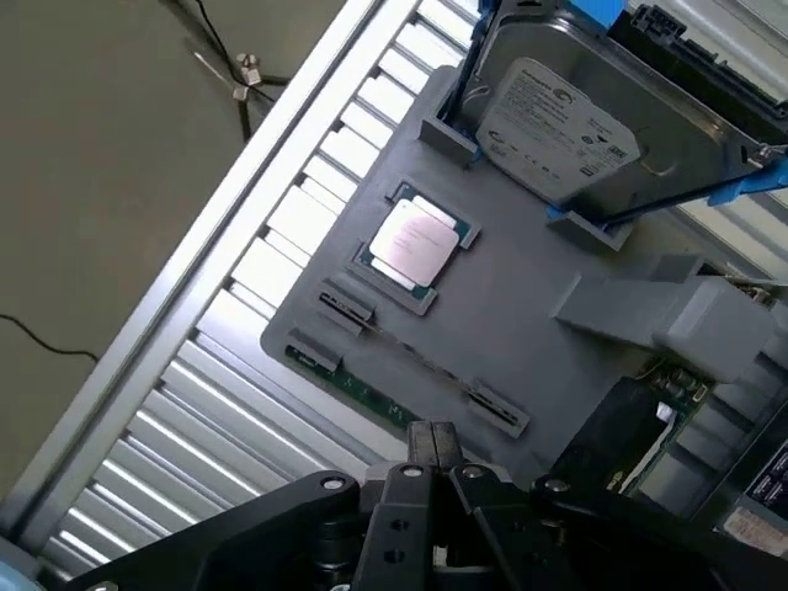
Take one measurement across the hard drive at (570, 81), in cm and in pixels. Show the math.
True span ~ 9.9 cm
Opposite edges: (488, 26), (717, 182)
Span in the image = sqrt((717 - 488)**2 + (182 - 26)**2) = 277 px
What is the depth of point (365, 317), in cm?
27.6
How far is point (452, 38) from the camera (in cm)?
29.7
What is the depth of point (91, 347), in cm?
117.6
